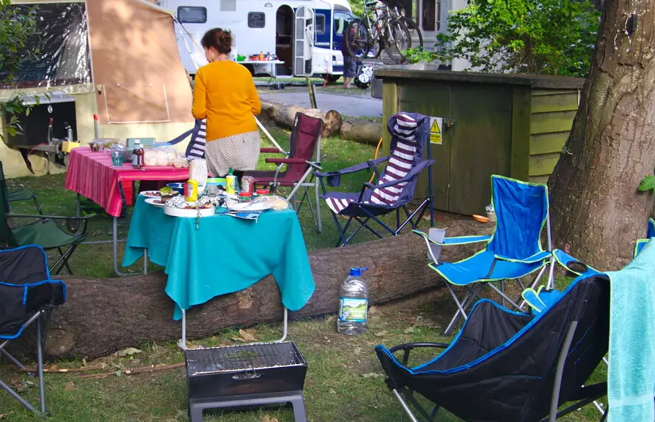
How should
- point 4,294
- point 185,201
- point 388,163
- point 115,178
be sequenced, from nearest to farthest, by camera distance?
point 4,294, point 185,201, point 115,178, point 388,163

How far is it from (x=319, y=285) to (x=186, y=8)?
14.8 metres

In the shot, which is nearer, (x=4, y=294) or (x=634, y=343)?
(x=634, y=343)

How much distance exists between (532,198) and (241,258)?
149 centimetres

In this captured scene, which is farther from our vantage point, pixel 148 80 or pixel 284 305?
pixel 148 80

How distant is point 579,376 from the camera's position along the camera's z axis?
2.80m

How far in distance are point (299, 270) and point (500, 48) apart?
13.8ft

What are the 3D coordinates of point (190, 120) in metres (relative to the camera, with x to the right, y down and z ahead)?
(-1.55, -1.03, 9.91)

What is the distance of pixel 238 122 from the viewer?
6203 millimetres

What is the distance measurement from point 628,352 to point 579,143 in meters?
2.57

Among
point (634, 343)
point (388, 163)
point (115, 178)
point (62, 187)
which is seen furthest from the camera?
point (62, 187)

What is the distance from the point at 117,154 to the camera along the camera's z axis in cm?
577

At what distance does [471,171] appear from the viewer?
6.54 metres

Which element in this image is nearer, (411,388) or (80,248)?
(411,388)

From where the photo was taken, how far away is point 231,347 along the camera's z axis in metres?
3.97

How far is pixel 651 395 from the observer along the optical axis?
2711 mm

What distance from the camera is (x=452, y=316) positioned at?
492cm

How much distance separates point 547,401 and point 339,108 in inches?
490

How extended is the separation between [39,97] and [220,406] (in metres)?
6.10

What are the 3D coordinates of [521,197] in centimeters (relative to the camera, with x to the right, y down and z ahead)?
(97, -7, 457)

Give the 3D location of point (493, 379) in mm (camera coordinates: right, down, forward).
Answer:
(484, 497, 2657)

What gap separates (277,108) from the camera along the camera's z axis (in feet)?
42.1

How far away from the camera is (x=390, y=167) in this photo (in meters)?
6.30
